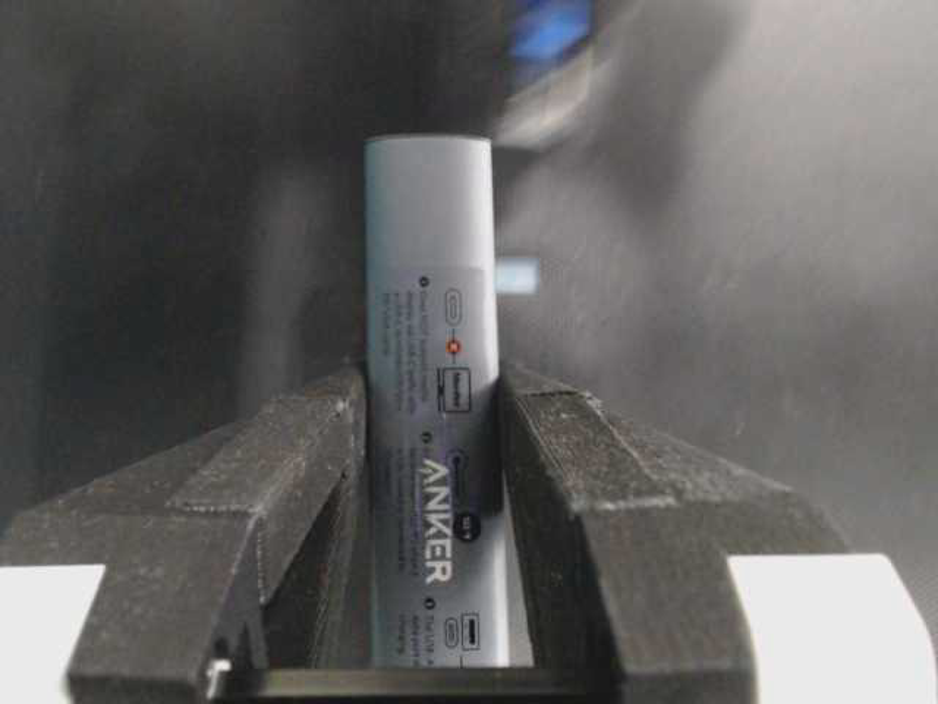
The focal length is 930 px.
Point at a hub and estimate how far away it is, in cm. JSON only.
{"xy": [433, 280], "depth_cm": 14.5}
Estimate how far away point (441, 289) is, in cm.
14.5
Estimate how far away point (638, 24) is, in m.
0.206
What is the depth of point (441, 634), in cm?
14.0
